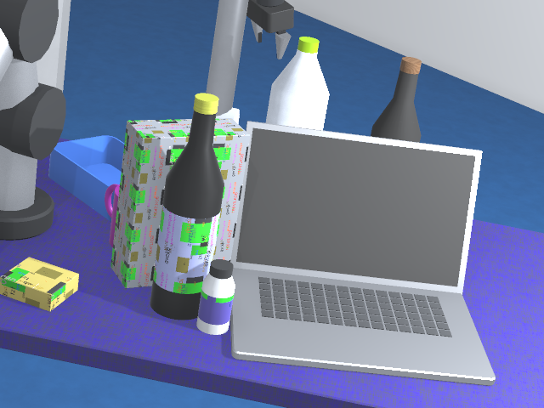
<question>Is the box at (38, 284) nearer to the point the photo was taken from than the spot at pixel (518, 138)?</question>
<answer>yes</answer>
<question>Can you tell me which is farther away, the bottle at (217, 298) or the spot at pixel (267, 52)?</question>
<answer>spot at pixel (267, 52)</answer>
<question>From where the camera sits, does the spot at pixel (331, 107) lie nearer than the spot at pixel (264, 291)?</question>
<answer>no</answer>
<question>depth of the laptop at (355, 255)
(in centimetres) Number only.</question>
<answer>172</answer>
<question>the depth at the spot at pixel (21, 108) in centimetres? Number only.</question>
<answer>163</answer>
